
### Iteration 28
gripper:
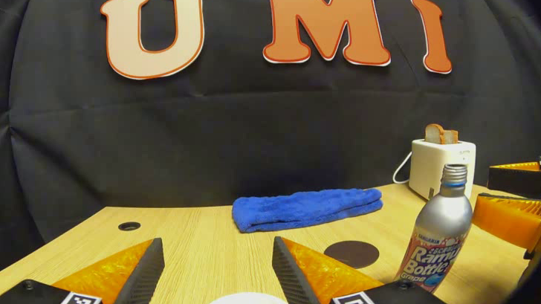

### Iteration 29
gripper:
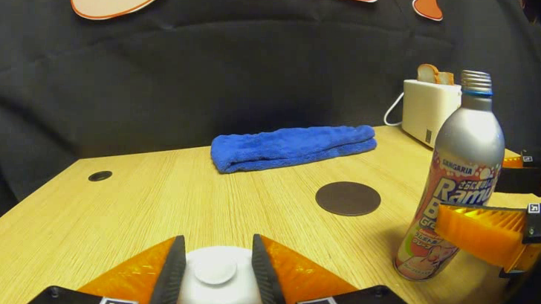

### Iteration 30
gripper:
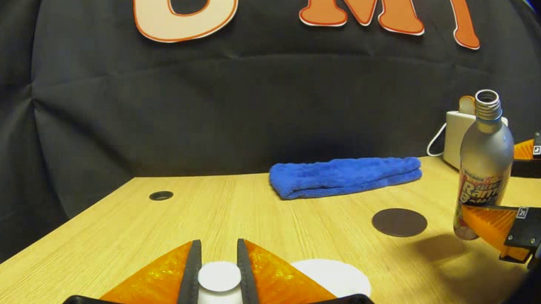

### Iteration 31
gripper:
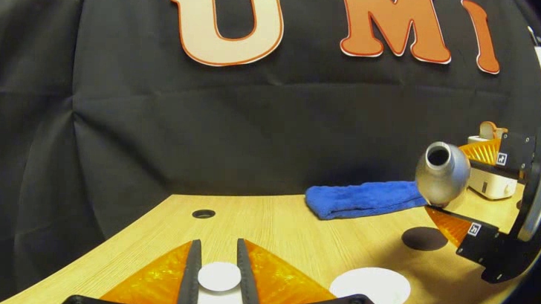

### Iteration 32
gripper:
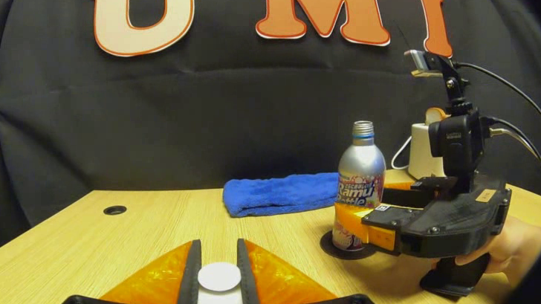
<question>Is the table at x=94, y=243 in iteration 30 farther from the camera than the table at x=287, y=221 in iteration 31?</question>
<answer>No</answer>
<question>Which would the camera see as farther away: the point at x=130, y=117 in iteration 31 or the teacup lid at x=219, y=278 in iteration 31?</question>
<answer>The point at x=130, y=117 in iteration 31</answer>
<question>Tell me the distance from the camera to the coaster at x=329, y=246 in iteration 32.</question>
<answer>32.5 centimetres</answer>
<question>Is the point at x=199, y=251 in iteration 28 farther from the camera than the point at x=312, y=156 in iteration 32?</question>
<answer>No</answer>
